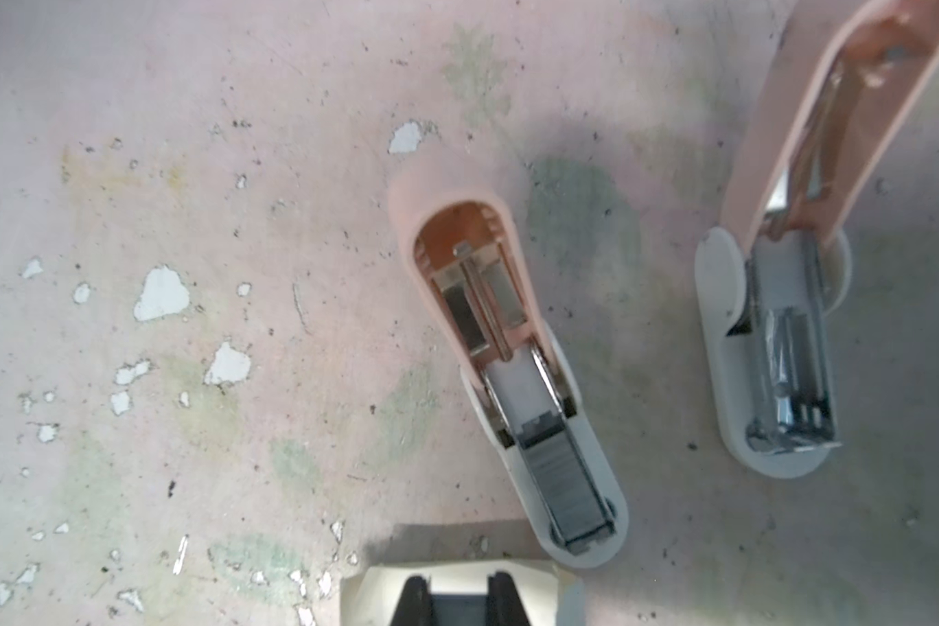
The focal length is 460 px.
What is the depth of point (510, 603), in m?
0.084
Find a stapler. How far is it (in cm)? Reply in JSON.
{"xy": [453, 224], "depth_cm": 8.8}
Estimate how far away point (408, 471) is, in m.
0.149
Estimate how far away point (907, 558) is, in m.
0.130
